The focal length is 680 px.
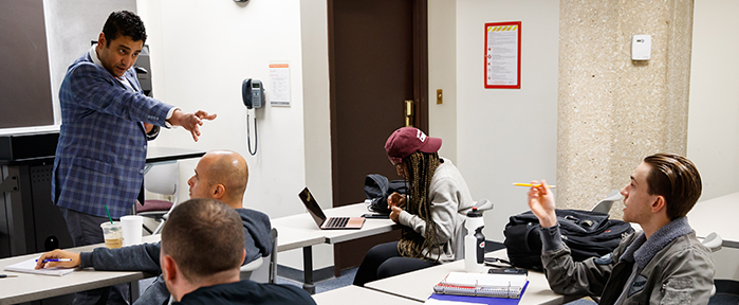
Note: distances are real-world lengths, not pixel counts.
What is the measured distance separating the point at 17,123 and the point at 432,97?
10.4 ft

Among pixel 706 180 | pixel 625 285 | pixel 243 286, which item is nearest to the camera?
pixel 243 286

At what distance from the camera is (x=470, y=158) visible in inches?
219

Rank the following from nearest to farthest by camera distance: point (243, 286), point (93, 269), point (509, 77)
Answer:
1. point (243, 286)
2. point (93, 269)
3. point (509, 77)

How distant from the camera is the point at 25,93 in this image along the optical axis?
16.8 ft

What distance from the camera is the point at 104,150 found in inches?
116

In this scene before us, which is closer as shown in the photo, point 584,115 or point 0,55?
point 584,115

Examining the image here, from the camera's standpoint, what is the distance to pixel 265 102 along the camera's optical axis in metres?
4.80

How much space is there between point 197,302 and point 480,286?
125 centimetres

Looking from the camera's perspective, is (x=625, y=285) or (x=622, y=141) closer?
(x=625, y=285)

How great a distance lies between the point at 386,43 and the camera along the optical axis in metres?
5.09

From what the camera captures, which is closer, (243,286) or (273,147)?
(243,286)

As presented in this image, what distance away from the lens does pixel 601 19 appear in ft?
12.8

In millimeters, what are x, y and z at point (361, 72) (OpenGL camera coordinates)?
(-62, 587, -4968)

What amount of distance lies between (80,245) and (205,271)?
189cm

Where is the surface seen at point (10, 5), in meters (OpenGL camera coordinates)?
(-2.66, 1.08, -4.98)

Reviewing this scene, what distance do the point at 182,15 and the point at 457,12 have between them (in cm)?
219

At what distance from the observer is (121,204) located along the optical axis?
3030 mm

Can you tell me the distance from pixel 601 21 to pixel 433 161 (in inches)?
55.1

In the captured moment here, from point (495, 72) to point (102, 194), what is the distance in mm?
3276

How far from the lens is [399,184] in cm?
376

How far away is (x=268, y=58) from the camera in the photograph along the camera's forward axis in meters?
4.71

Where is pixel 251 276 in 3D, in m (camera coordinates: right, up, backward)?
(-0.40, -0.42, -2.28)
